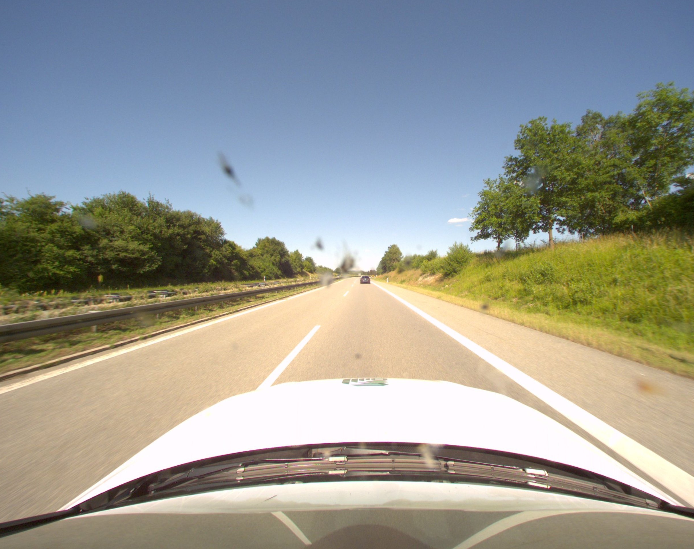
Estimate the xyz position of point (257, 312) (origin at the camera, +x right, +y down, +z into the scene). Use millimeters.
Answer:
(-3739, 1589, 11974)

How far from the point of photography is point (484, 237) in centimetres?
3438

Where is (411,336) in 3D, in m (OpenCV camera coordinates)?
(1.58, 1.48, 6.66)

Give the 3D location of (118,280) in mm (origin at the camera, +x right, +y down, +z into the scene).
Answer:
(-22110, 522, 28117)

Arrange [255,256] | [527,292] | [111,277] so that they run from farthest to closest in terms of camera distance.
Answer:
[255,256] → [111,277] → [527,292]

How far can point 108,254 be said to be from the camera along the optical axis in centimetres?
2512

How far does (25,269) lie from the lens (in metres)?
19.7

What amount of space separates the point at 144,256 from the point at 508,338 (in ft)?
106

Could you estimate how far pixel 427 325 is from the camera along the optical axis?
26.8 ft

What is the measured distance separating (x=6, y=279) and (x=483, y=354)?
2817 centimetres

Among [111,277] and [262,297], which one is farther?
[111,277]

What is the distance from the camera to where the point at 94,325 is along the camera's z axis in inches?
259

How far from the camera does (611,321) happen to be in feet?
28.7

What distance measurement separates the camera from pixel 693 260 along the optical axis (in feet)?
27.6

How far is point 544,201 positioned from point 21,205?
38.7m

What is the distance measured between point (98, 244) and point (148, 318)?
22445mm

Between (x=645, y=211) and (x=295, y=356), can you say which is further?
(x=645, y=211)

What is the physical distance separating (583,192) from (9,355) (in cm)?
2798

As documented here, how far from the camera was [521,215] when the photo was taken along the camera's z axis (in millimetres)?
21846

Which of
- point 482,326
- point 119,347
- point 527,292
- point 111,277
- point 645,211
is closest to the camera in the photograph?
point 119,347

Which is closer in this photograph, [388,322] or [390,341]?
[390,341]

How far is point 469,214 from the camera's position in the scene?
110 ft

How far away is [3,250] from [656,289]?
34200 mm
